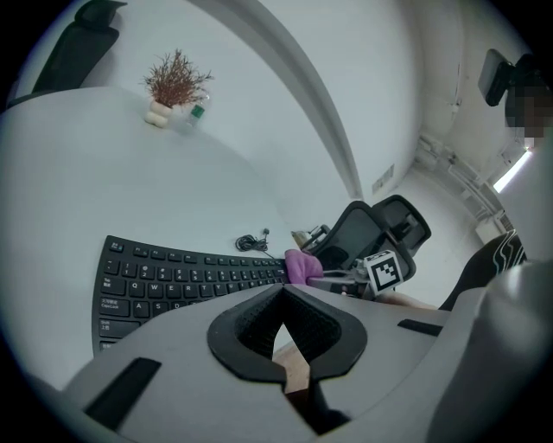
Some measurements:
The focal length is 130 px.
| the spot at pixel (272, 105) depth from viewpoint (mm) | 693 |
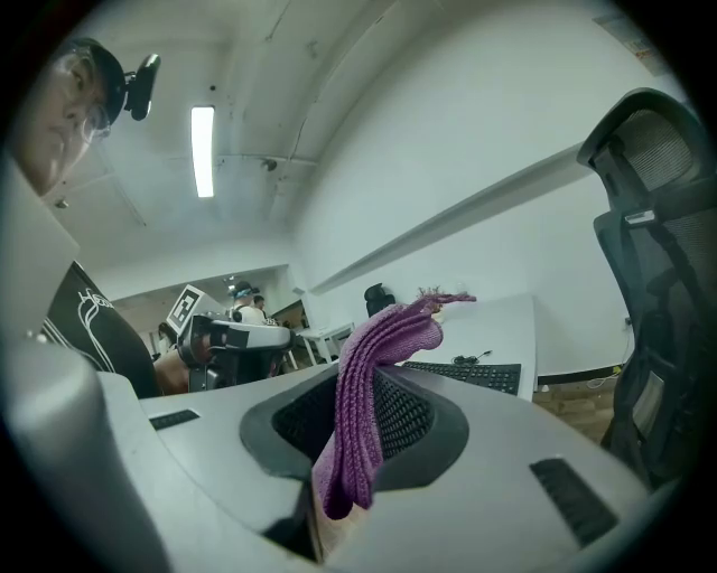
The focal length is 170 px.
| the spot at pixel (393, 244) depth from viewpoint (mm) | 1654 |
